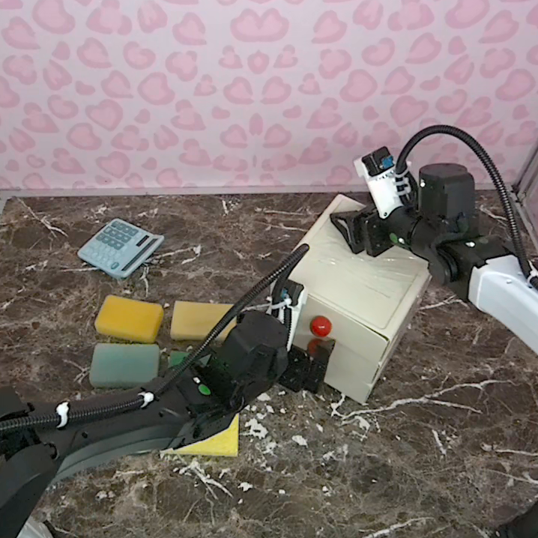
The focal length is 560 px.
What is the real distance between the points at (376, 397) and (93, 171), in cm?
74.9
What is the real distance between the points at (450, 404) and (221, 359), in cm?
48.8
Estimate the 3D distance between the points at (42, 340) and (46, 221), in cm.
29.2
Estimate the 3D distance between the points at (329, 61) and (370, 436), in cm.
66.0
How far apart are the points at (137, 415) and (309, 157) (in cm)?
79.3
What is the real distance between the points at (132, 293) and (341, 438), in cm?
45.5
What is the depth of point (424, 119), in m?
1.143
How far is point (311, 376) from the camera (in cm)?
75.0
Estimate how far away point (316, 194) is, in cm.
122.6
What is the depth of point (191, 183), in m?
1.266
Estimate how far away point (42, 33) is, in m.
0.990
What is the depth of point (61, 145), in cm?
118.6
